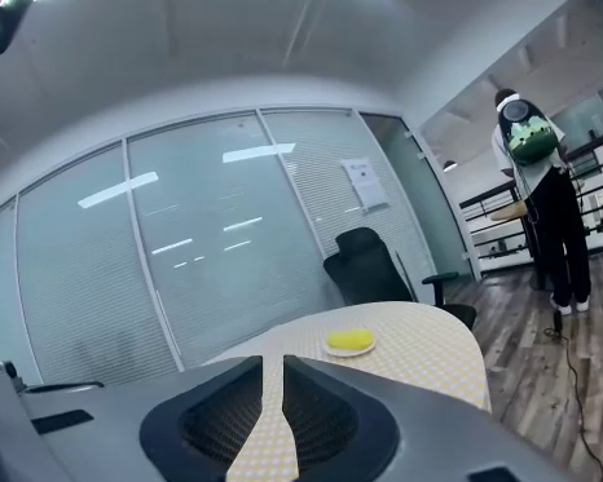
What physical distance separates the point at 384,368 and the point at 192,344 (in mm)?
1008

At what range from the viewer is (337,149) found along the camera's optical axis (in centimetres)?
167.5

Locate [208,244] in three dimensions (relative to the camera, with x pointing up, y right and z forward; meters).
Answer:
(-0.017, -0.551, 1.085)

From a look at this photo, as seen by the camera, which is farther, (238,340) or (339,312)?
(238,340)

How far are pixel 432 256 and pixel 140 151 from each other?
290.1 cm

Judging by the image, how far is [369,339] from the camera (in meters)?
0.457

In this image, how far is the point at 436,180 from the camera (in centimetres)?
223.9

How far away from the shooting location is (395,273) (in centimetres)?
128.5

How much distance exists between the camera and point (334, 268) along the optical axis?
1197mm

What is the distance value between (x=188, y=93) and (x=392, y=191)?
6.643 ft

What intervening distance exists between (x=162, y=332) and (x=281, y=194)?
1164 mm

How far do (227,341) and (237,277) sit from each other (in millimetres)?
387

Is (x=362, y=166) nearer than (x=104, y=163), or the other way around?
(x=104, y=163)

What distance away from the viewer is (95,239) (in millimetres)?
811

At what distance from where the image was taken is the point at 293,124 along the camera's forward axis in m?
1.593

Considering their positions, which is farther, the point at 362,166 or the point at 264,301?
the point at 362,166

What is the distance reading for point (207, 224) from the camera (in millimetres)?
1116

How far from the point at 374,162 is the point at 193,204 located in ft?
5.313

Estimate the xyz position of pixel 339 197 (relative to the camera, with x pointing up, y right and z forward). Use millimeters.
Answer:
(342, 298, 1524)

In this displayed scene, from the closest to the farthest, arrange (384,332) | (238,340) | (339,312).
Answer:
1. (384,332)
2. (339,312)
3. (238,340)

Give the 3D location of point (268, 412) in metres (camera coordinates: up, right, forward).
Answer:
(-0.352, -0.056, 0.309)

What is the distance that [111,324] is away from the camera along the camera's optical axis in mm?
732

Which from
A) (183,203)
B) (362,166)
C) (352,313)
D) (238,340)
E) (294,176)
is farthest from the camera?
(362,166)
